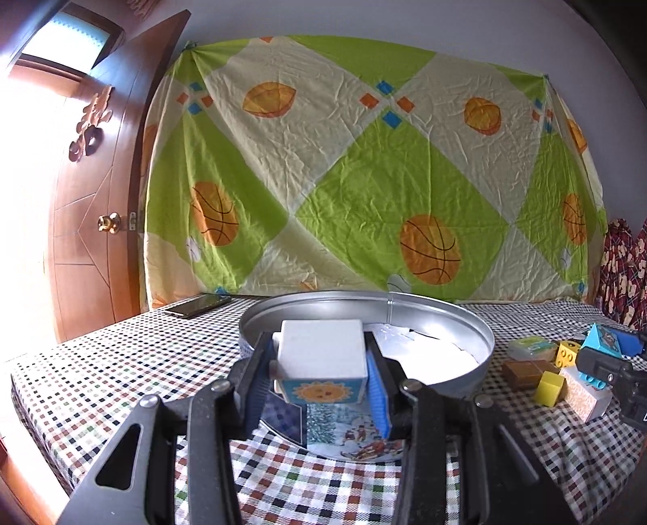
Taking 990 millimetres as the threshold, is the phone @ x=196, y=305 beyond it from the camera?
Nope.
Range to the round cookie tin @ x=464, y=323? Give it in millimeters. Leave out the unit.
256
Can you estimate how far the round cookie tin @ x=464, y=323 is from the phone @ x=196, y=305? Give it in millimeters. Leave out the unit.
489
From this vantage point, how far off is the point at x=461, y=343? Give it in millimeters. Leave out the unit.
260
Relative to the point at x=354, y=400, how far back does the point at x=462, y=312 sit? Give it in millimeters. Leave out the unit.
154
